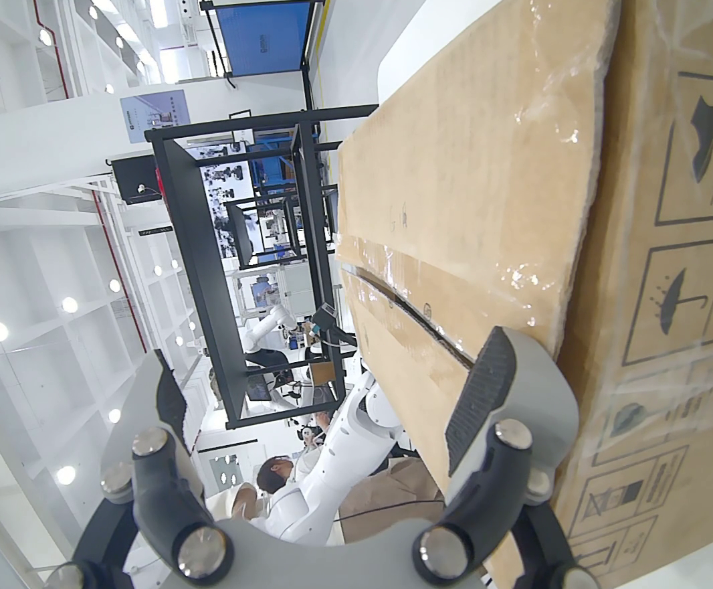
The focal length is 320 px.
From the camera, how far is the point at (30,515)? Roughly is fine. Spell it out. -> Two hundred forty-six centimetres
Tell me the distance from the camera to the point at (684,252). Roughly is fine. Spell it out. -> Eight centimetres
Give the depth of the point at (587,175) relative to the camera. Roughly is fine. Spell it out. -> Eight centimetres
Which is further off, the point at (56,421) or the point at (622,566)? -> The point at (56,421)
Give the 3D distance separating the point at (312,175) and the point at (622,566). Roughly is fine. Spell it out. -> Eighty-four centimetres
